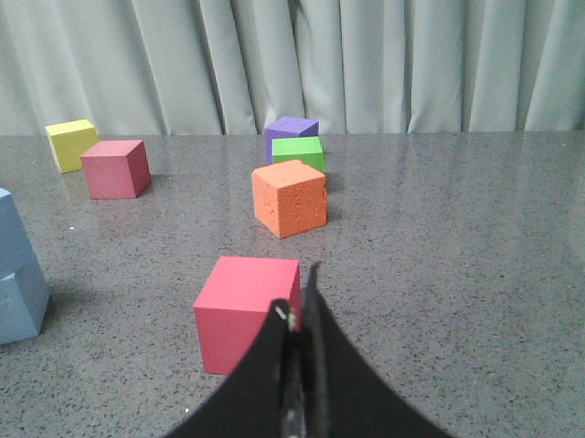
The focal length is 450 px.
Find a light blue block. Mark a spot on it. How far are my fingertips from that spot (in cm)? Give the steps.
Where the fingertips would meet: at (301, 331), depth ≈ 11.7 cm
Light blue block: at (23, 287), depth ≈ 35.4 cm
Ahead = object depth - fingertip depth = 35.4 - 11.7 = 23.7 cm
Right of the fingertips ≈ -21.0 cm
Down from the fingertips ≈ 3.0 cm
Distance = sqrt(ahead^2 + right^2 + down^2) = sqrt(23.7^2 + (-21.0)^2 + 3.0^2) = 31.8 cm
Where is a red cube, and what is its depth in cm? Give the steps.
Location: (116, 171)
Edge pixels: (84, 170), (148, 168)
Size in the image = sqrt((148 - 84)^2 + (170 - 168)^2) = 64 px
Real size ≈ 8.2 cm
Depth = focal length * real size / size in the image = 450 * 8.2 / 64 = 57.7 cm
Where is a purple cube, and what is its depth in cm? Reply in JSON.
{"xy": [287, 127], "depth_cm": 63.9}
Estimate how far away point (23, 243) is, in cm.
35.6
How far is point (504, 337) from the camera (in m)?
0.339
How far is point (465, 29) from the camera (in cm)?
69.8
